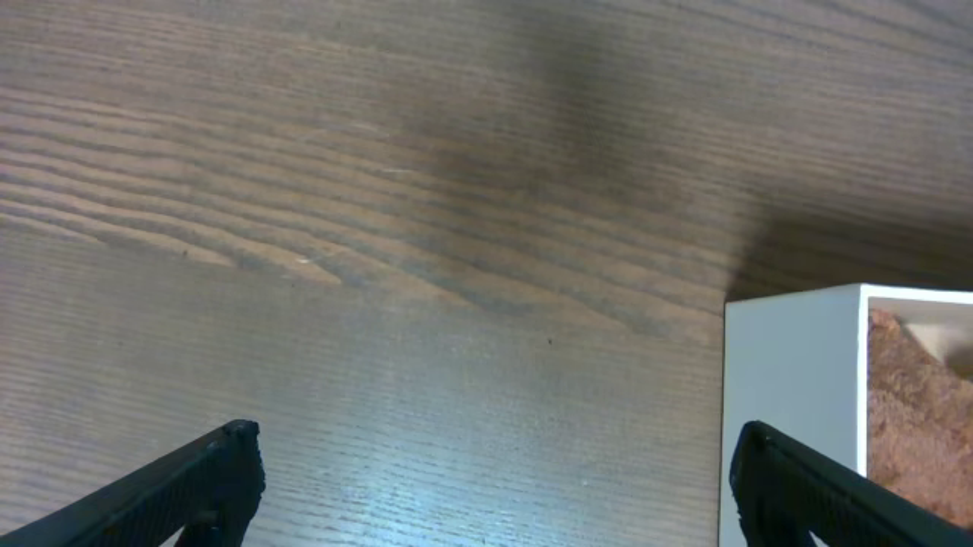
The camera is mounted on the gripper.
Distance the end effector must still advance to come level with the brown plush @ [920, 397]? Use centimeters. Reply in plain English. The fingertips would come level with the brown plush @ [920, 397] after a forward move of 8.1 centimeters.
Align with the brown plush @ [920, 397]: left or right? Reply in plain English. Compared with the jaws, the brown plush @ [920, 397] is off to the right.
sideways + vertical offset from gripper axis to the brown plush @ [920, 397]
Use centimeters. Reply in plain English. To center the brown plush @ [920, 397] on the tool axis, the gripper moves 16.9 centimeters right and 5.5 centimeters down.
